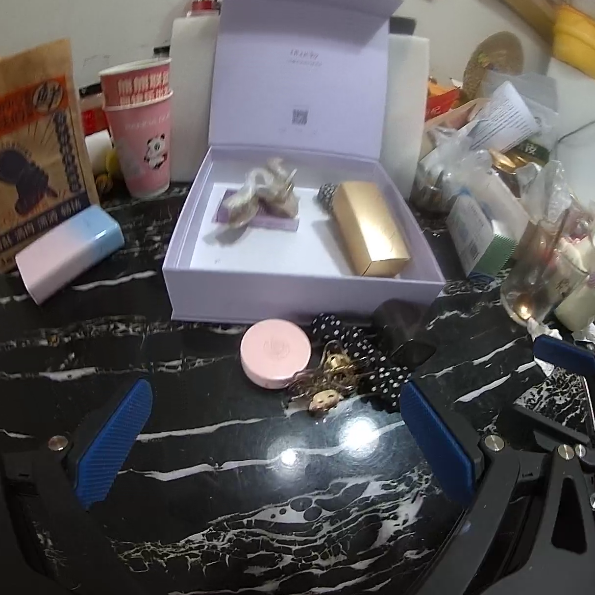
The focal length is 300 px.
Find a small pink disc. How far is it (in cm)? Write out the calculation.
Position in the image: (275, 350)
Endpoints: (249, 328), (294, 373)
Size in pixels = √((294 - 249)² + (373 - 328)²) = 64 px
Physical size ≈ 4.7 cm
Distance from the camera = focal length × physical size / size in pixels = 300 × 4.7 / 64 = 22.0 cm
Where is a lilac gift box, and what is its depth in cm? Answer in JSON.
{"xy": [303, 49], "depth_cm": 28.8}
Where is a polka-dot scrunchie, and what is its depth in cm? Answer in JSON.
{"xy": [387, 379], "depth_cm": 20.2}
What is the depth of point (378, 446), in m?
0.188
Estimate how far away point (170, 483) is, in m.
0.160
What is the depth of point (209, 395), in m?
0.206
